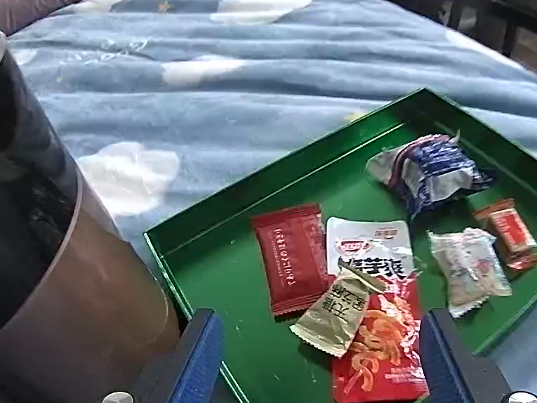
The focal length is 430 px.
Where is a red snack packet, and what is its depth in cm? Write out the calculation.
Location: (289, 236)
Edge pixels: (264, 266), (324, 252)
Size in pixels = sqrt((324 - 264)^2 + (266 - 252)^2) = 62 px
Actual size: about 4.4 cm
Distance from the camera = focal length * actual size / size in pixels = 430 * 4.4 / 62 = 30.5 cm
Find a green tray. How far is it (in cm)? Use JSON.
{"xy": [208, 252], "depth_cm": 33.2}
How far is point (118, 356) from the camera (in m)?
0.190
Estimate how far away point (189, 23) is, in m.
0.659
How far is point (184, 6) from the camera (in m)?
0.722
